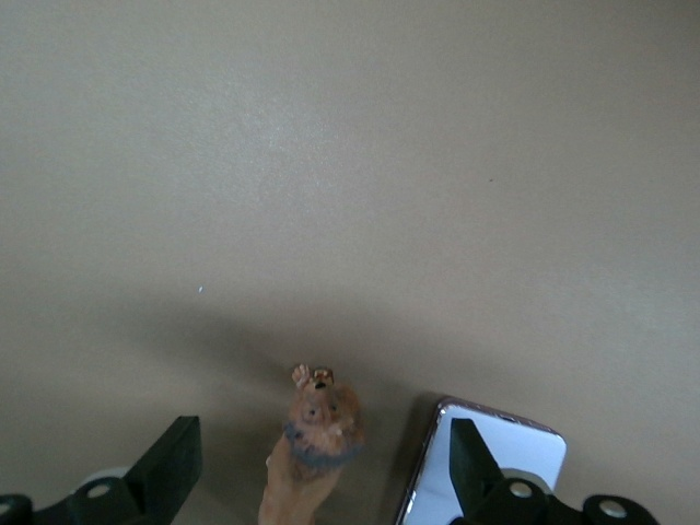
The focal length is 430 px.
<question>At which pixel can you see a phone, and how far away, in cm?</question>
<answer>column 536, row 455, 23 cm</answer>
<question>Give the depth of point column 303, row 131 relative to the camera. A rough figure will do.</question>
<answer>Its depth is about 22 cm.</answer>
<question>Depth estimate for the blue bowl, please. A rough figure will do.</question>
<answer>I don't see the blue bowl anywhere in the frame.</answer>
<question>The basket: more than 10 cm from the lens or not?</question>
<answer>I can't see the basket here.</answer>
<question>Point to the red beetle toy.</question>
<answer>I can't spot any red beetle toy.</answer>
